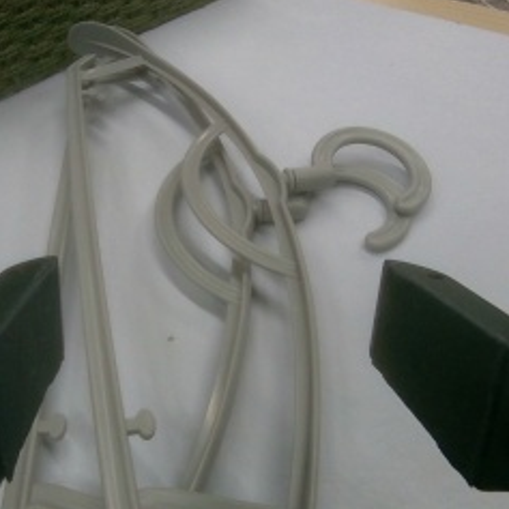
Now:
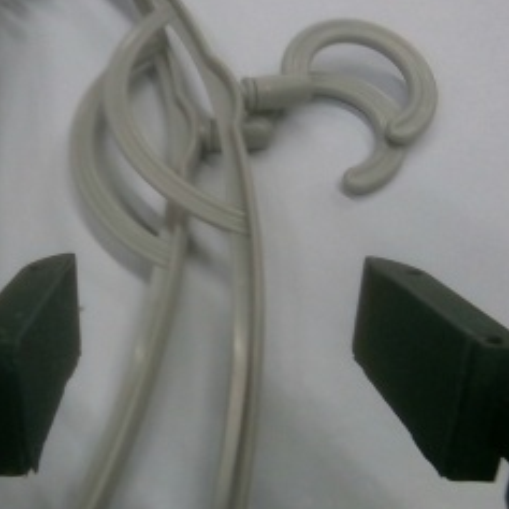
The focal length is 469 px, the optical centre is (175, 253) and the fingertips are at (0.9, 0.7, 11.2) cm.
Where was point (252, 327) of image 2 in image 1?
[309, 346]
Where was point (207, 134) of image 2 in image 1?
[258, 210]
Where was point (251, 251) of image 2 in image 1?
[303, 289]
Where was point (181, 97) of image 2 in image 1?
[236, 184]
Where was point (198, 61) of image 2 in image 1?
[249, 158]
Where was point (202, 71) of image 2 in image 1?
[252, 165]
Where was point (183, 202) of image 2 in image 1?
[245, 253]
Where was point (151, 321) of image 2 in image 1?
[229, 345]
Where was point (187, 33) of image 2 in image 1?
[239, 139]
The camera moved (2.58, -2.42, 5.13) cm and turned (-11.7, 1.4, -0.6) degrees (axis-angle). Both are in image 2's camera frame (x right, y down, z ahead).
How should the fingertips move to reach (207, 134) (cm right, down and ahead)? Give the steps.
Same point in image 1: (258, 210)
Lens distortion: small
Corrected for the turn = (258, 210) rotated by (11.7, -1.4, 0.6) degrees = (250, 111)
Shift in x = 250 - 207 = 43 px
Pixels from centre = 250 - 175 = 75 px
Depth = (focal length * move right - pixels from centre * move ahead) / shift = (469 * 2.58 - 75 * 5.13) / 43 = (1210.02 - 384.75) / 43 = 825.27 / 43 = 19.2 cm
Right of the camera = (x - centre x) * depth / focal length = (207 - 175) * 19.2 / 469 = 1.3 cm
Down from the camera = (y - centre y) * depth / focal length = (134 - 253) * 19.2 / 469 = -4.9 cm
Offset = (right, down, depth) - fingertips = (1.3, -4.9, 19.2) - (0.9, 0.7, 11.2) = (0.4, -5.6, 8.0) cm
Would closing now pinch that exact spot? no
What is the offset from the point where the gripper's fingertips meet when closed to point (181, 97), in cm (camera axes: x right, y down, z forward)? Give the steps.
Same point in image 1: (236, 184)
Lens distortion: small
Corrected for the turn = (236, 184) rotated by (11.7, -1.4, 0.6) degrees = (229, 83)
Shift in x = 229 - 181 = 48 px
Pixels from centre = 229 - 175 = 54 px
Depth = (focal length * move right - pixels from centre * move ahead) / shift = (469 * 2.58 - 54 * 5.13) / 48 = (1210.02 - 277.02) / 48 = 933 / 48 = 19.4 cm
Right of the camera = (x - centre x) * depth / focal length = (181 - 175) * 19.4 / 469 = 0.2 cm
Down from the camera = (y - centre y) * depth / focal length = (97 - 253) * 19.4 / 469 = -6.5 cm
Offset = (right, down, depth) - fingertips = (0.2, -6.5, 19.4) - (0.9, 0.7, 11.2) = (-0.7, -7.2, 8.2) cm
Would closing now pinch that exact spot? no
